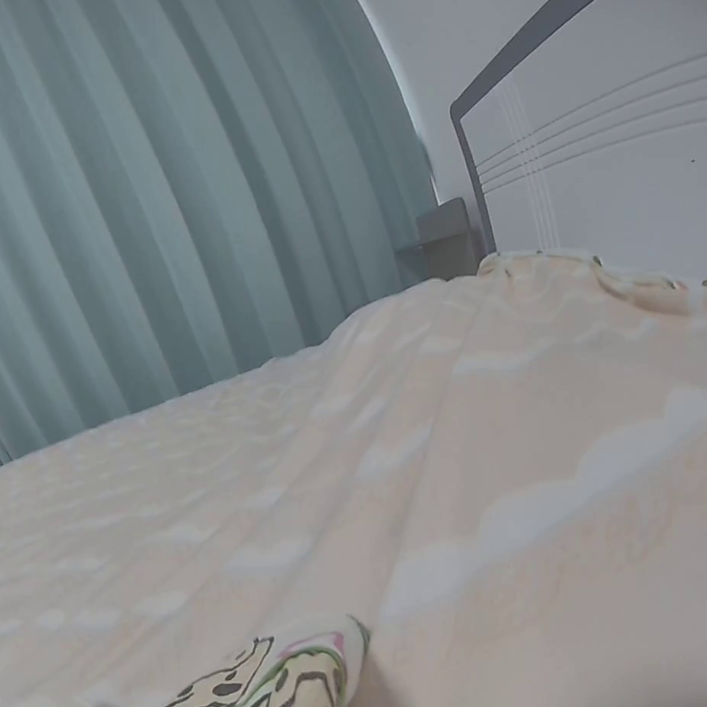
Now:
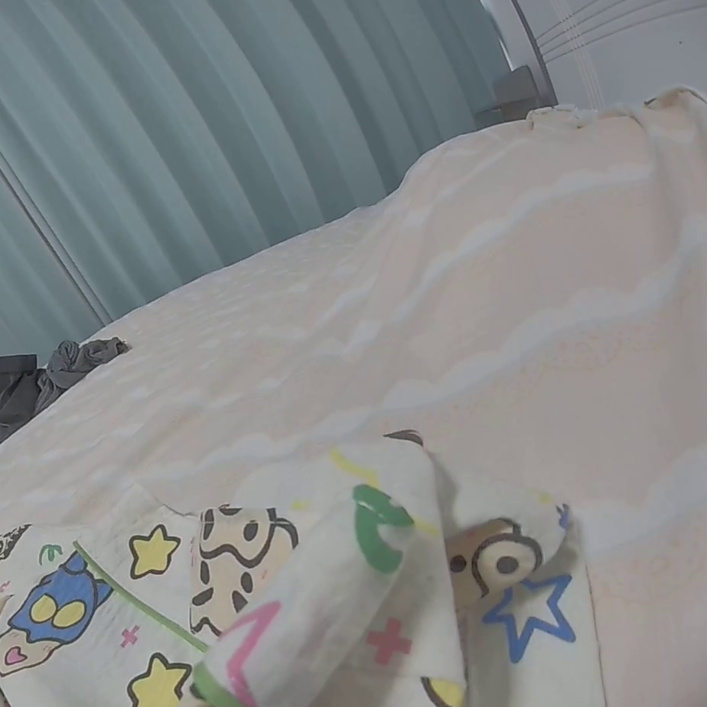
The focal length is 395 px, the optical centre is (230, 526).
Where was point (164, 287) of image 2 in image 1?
[62, 427]
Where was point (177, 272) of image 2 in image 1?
[78, 409]
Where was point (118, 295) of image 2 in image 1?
[16, 429]
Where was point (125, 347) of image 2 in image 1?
out of view
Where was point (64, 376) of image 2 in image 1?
out of view
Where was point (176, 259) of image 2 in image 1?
[78, 396]
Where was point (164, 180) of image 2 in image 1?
[70, 310]
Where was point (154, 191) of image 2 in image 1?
[59, 321]
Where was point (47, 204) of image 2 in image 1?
out of view
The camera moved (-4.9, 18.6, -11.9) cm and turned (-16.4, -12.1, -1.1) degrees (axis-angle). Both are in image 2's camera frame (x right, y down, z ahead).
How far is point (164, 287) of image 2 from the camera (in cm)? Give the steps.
In image 1: (62, 427)
Lens distortion: too large to triangulate
Estimated depth ≈ 142.4 cm
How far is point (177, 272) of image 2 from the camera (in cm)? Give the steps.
In image 1: (78, 409)
Lens distortion: too large to triangulate
Estimated depth ≈ 136.0 cm
